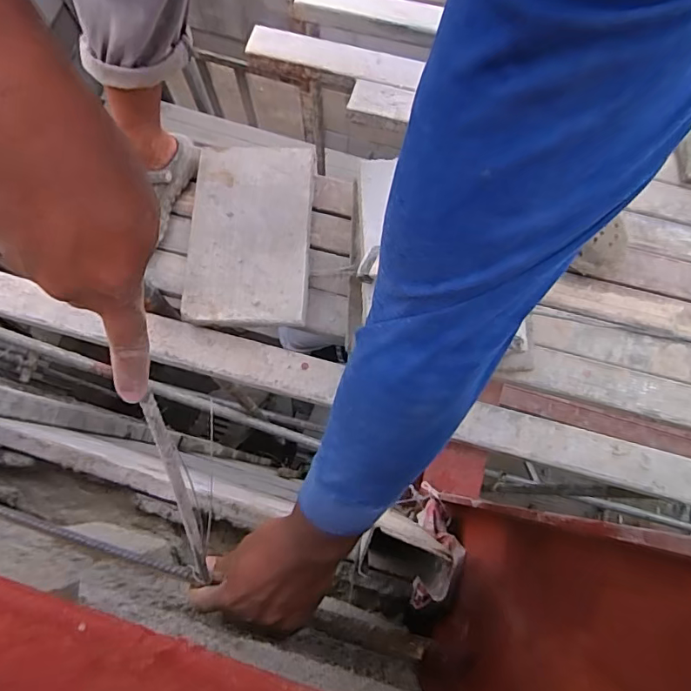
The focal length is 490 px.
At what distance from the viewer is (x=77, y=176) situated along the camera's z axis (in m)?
0.220

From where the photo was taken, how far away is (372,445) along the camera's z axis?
12.39 inches

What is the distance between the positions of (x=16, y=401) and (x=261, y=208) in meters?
0.546

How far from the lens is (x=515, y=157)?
0.189 meters

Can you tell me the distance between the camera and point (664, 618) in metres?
0.263

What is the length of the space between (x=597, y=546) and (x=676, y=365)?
0.665 m

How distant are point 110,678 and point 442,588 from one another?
13.89 inches

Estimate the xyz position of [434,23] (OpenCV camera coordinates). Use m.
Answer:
(0.194, -0.701, 1.065)

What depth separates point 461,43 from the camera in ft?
0.602

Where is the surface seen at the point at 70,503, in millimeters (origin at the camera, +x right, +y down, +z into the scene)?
(-400, 229, 711)

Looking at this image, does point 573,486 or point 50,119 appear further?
point 573,486

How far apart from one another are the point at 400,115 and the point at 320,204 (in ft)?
0.899

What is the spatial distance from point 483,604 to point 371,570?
6.85 inches

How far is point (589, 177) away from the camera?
19.2 cm

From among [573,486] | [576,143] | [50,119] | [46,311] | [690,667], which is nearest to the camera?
[576,143]

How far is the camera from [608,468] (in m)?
0.820

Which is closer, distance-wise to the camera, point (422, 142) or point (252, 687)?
point (252, 687)

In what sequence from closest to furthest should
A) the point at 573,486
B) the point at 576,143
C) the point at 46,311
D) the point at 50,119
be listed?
the point at 576,143, the point at 50,119, the point at 46,311, the point at 573,486

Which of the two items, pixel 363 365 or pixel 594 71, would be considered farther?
pixel 363 365

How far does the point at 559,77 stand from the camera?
167mm

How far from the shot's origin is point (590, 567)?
1.116ft

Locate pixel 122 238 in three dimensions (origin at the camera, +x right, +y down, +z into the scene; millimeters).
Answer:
(-111, -54, 245)

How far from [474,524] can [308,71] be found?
3.181ft
